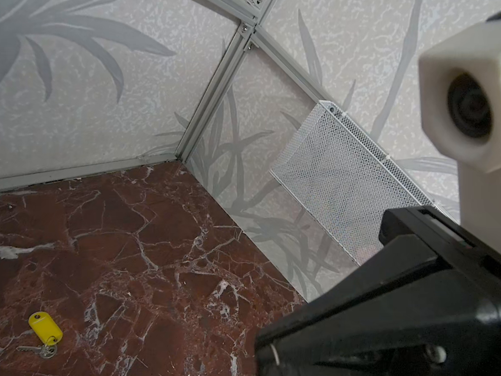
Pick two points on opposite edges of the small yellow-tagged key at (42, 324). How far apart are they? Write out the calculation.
Actual span: about 5.0 cm
Edges: (33, 313), (57, 342)
Apparent span = sqrt((57 - 33)^2 + (342 - 313)^2) = 38 px
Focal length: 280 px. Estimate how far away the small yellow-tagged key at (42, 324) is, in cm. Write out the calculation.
Depth = focal length * actual span / apparent span = 280 * 5.0 / 38 = 36.8 cm
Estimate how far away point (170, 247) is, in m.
0.583
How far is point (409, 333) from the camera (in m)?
0.096
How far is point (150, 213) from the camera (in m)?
0.606
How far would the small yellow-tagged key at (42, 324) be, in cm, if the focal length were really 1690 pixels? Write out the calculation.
Depth = focal length * actual span / apparent span = 1690 * 5.0 / 38 = 222.4 cm
